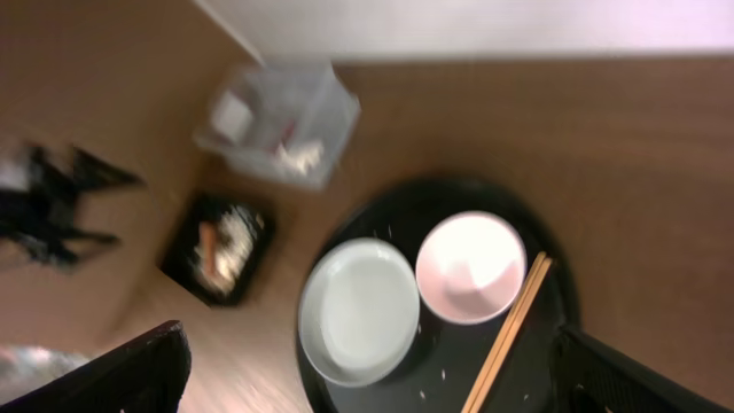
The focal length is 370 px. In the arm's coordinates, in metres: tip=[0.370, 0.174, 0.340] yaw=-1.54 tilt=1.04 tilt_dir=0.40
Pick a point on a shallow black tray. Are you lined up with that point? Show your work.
Shallow black tray: at (447, 355)
Where the gripper would land if it went straight down: (554, 395)
Offset right in the picture ≈ -0.103 m
Offset up in the picture ≈ 0.043 m
Picture right, in the arm's axes = (cos(yaw), sin(yaw)) = (cos(-1.54), sin(-1.54)) = (0.031, -1.000)
Picture up, in the arm's axes = (-sin(yaw), cos(yaw)) = (1.000, 0.031)
Move = offset right × picture right + offset up × picture up = -0.103 × (0.031, -1.000) + 0.043 × (1.000, 0.031) = (0.040, 0.104) m
New position = tip + move = (0.370, 0.174) + (0.040, 0.104) = (0.410, 0.278) m
Length of the move = √(0.040² + 0.104²) = 0.111 m
Lined up (within 0.02 m)? 0.111 ≥ 0.02, so no
